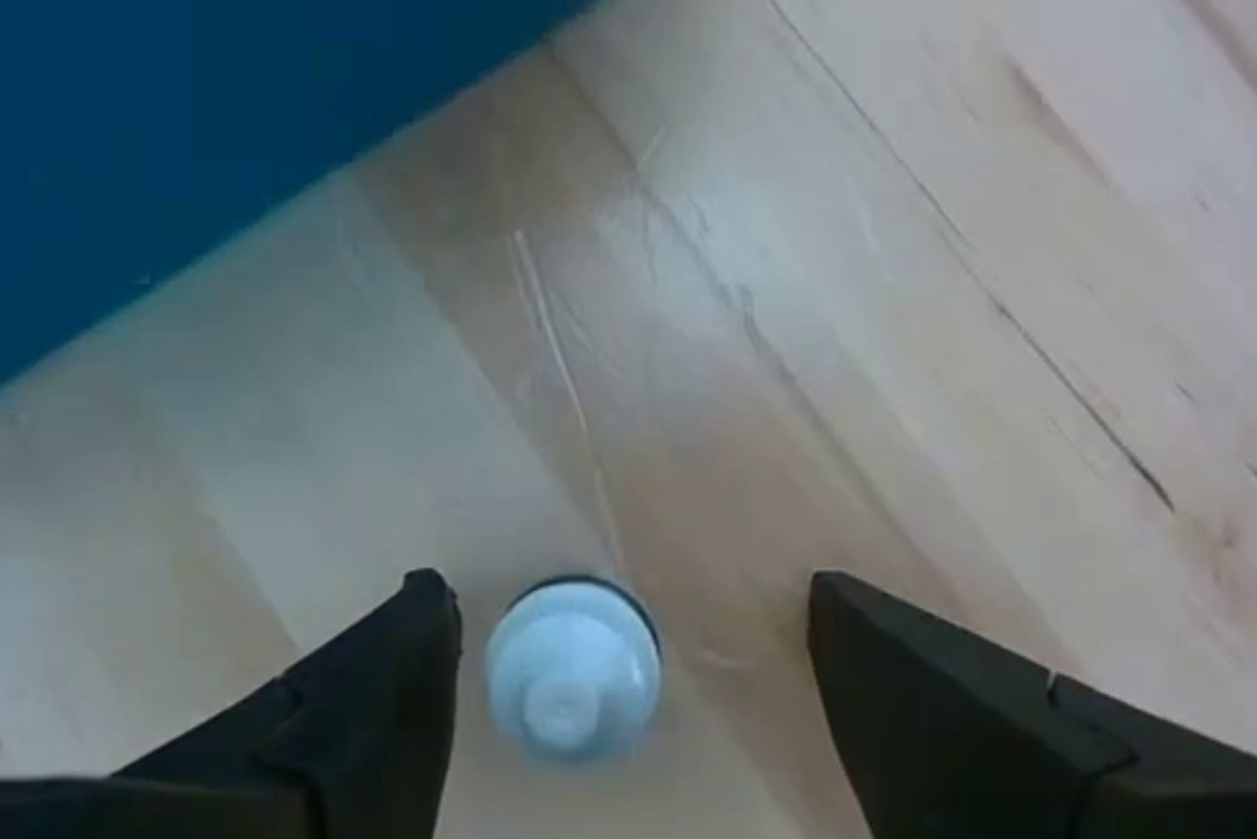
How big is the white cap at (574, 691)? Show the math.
True size ≈ 1.8 cm
Edges: (574, 579), (574, 761)
Size in pixels = 761 - 579 = 182 px
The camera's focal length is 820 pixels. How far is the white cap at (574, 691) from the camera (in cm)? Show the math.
Distance = focal length · true size / size in pixels = 820 · 1.8 / 182 = 8.1 cm
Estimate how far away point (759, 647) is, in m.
0.12
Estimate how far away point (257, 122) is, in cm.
9.6
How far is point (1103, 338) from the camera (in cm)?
11.6
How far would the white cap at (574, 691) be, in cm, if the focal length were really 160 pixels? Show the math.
Distance = focal length · true size / size in pixels = 160 · 1.8 / 182 = 1.6 cm
